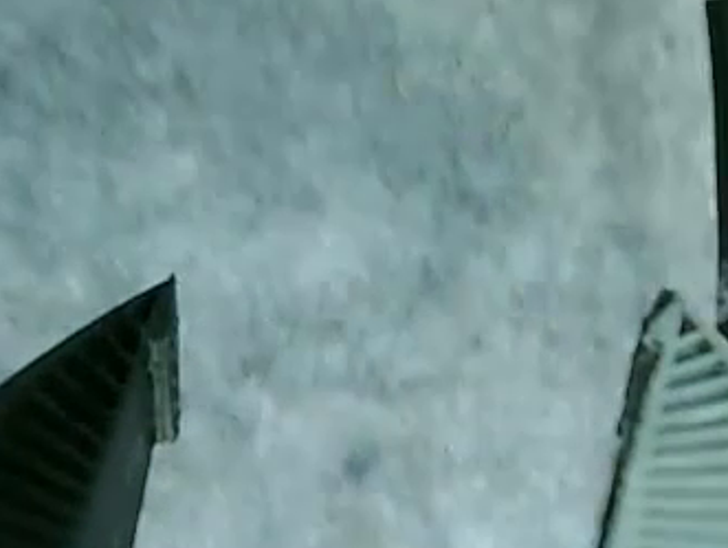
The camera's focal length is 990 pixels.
measured depth of the surface at (361, 42) ... 0.129 m
proximity winner the surface at (506, 397) vs the surface at (652, 421) ... The surface at (652, 421)
the surface at (522, 340) distance to camera ... 0.145 m
the surface at (388, 342) distance to camera ... 0.141 m
measured depth of the surface at (590, 185) ... 0.141 m
